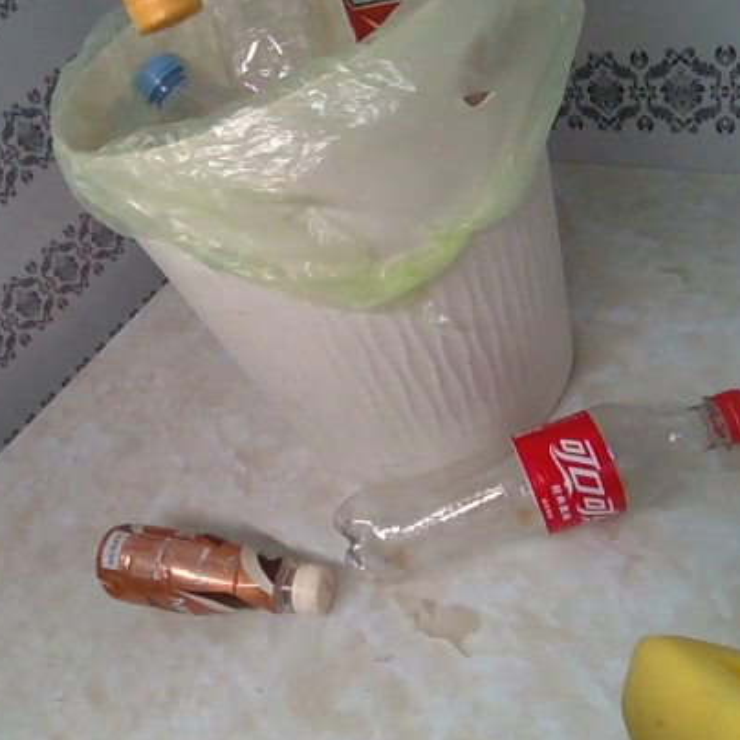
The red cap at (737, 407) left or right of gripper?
Right.
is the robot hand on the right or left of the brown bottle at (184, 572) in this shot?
Right.
